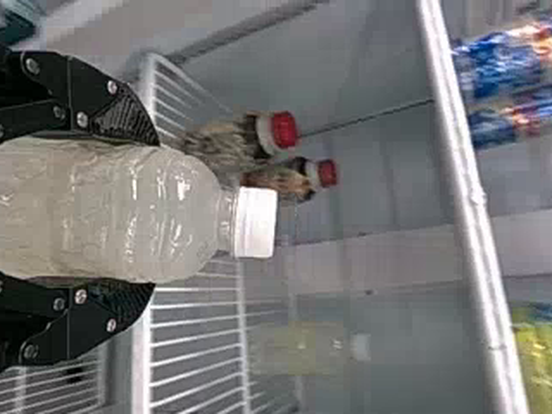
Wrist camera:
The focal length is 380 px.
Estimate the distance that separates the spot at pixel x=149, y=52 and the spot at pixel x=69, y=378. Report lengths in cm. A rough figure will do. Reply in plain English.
Taking depth into account, the spot at pixel x=149, y=52 and the spot at pixel x=69, y=378 are 65 centimeters apart.

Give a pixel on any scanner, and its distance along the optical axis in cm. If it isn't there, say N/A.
N/A

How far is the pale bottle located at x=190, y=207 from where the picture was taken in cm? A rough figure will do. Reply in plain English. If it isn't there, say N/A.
The camera sees the pale bottle located at x=190, y=207 at a depth of 15 centimeters.

